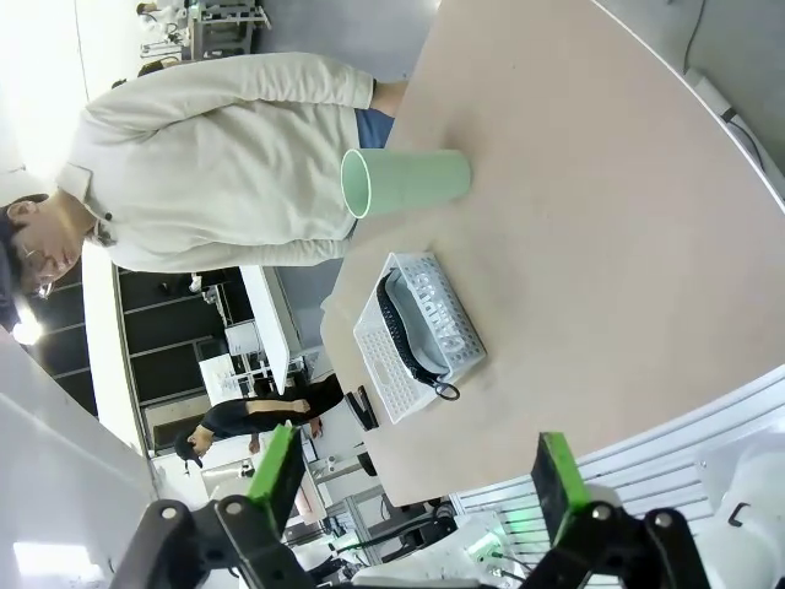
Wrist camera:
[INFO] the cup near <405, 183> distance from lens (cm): 48.6
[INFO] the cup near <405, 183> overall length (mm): 161
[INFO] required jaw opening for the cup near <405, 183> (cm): 6.6
